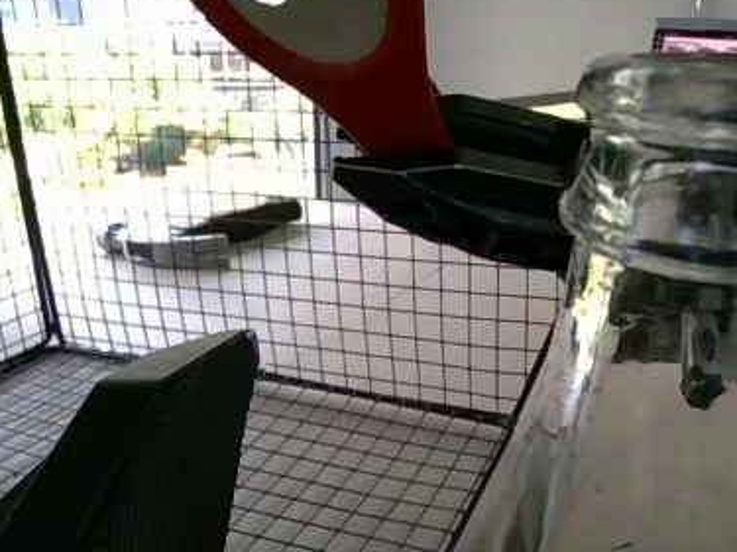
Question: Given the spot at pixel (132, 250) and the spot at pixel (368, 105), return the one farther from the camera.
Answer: the spot at pixel (132, 250)

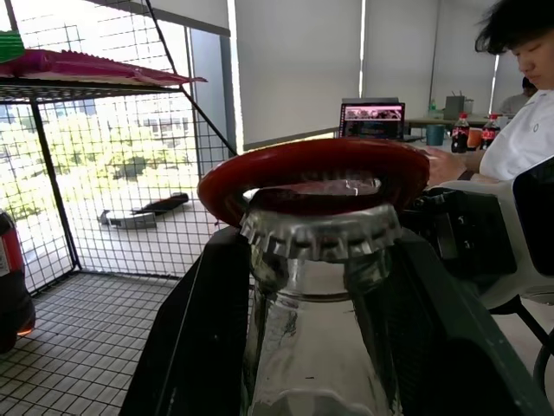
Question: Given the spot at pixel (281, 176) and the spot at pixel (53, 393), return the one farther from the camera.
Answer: the spot at pixel (53, 393)

